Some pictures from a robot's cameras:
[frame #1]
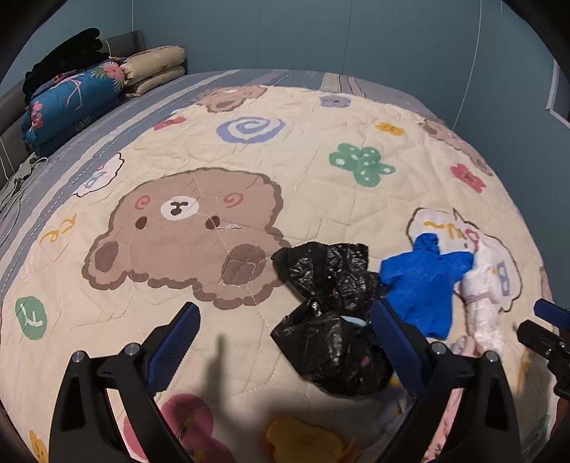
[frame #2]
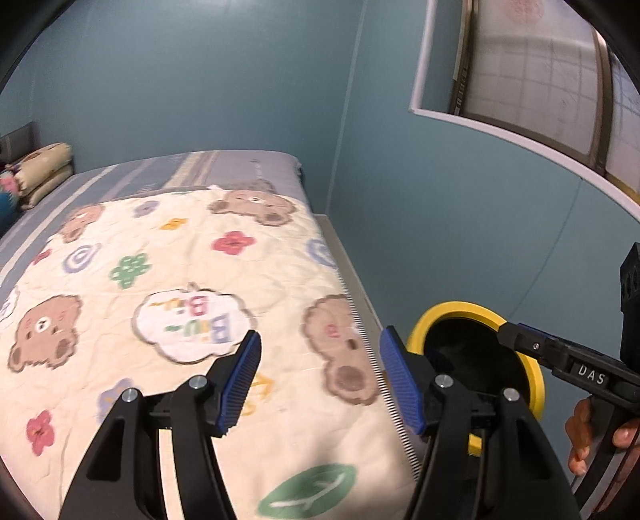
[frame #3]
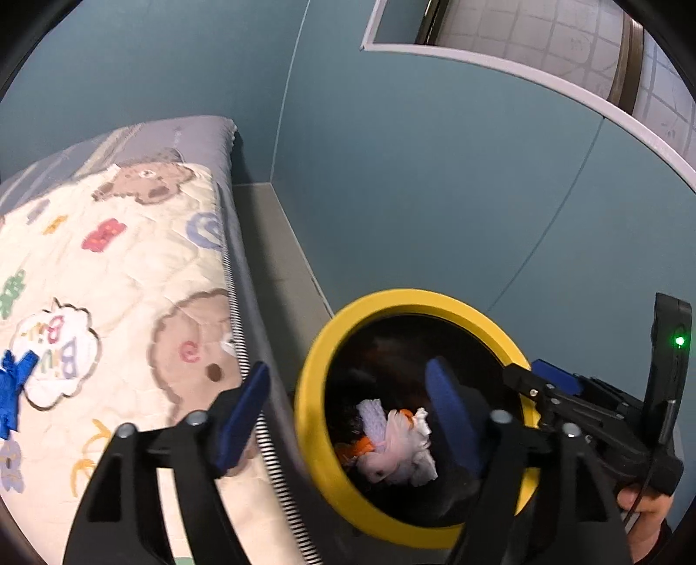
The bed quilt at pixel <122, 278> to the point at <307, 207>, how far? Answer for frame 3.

About 0.878 m

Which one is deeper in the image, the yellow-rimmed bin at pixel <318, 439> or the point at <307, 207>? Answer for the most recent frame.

The point at <307, 207>

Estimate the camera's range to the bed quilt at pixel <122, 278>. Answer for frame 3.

About 0.241 m

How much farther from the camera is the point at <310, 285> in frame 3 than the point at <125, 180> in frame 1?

0.786 m

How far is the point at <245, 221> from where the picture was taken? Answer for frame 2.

About 0.541 m

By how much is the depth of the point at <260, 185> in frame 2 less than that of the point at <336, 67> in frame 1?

0.320 m

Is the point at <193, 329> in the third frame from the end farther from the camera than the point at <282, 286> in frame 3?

No

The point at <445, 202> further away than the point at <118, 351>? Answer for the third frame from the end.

Yes

